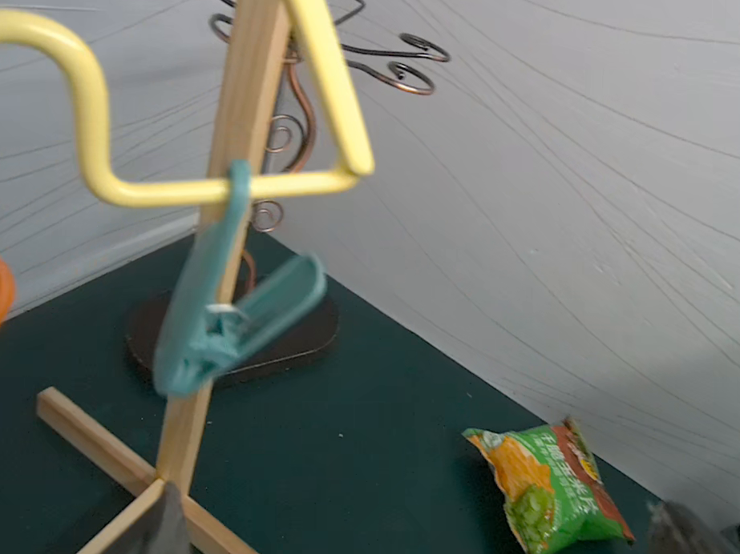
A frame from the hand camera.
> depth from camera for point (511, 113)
Approx. 0.55 metres
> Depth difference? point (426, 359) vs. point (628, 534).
Approx. 0.14 metres
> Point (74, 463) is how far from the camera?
Approx. 0.46 metres
